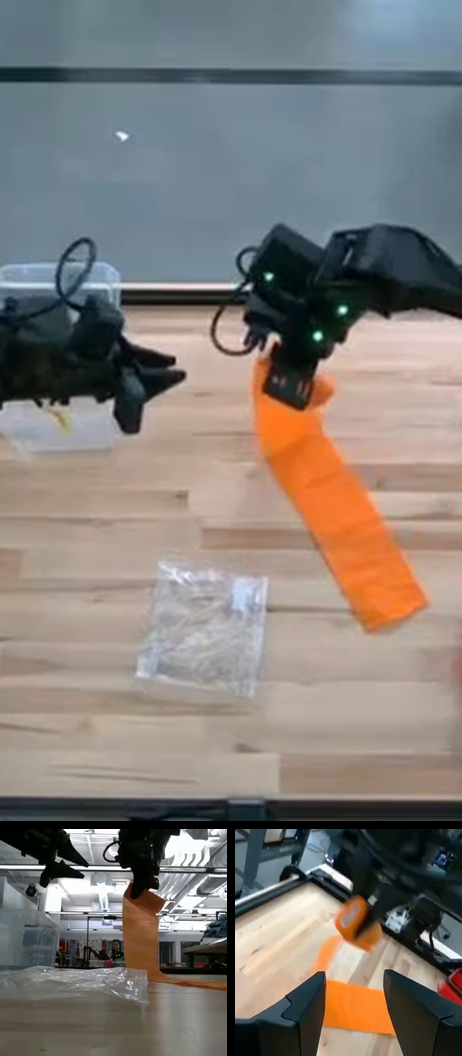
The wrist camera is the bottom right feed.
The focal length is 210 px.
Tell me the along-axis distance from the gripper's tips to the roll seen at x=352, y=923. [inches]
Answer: 4.7 inches
